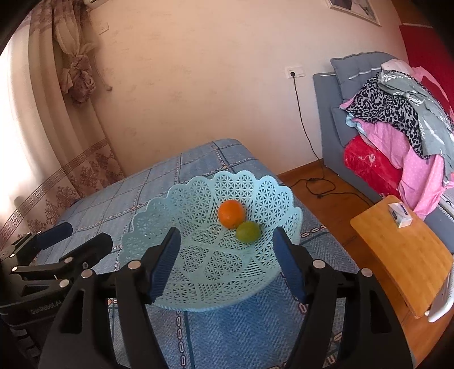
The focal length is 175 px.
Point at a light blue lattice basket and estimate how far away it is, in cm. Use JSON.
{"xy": [198, 267], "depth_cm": 19.9}
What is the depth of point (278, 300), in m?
0.139
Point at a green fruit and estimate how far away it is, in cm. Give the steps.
Location: (248, 232)
Edges: (235, 231), (261, 233)
Size in the image = √((261 - 235)² + (233 - 231)²) = 26 px
True size ≈ 3.1 cm
Distance from the camera = focal length × true size / size in the image = 175 × 3.1 / 26 = 20.9 cm
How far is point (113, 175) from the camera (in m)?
1.148
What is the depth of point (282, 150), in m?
1.394
